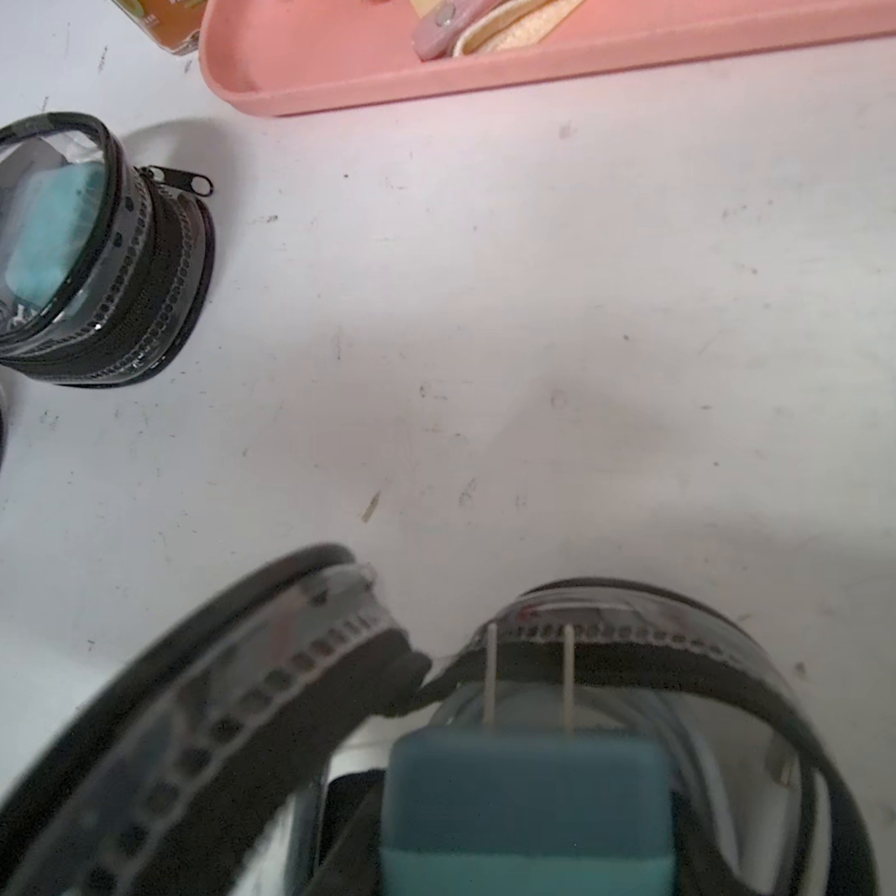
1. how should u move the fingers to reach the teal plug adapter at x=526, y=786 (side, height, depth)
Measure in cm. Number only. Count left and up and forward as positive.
(0.0, 2.1, -1.0)
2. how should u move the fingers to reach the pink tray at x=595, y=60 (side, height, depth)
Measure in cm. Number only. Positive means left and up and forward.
(-1.7, 11.7, 11.4)
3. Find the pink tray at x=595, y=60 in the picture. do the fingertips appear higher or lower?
lower
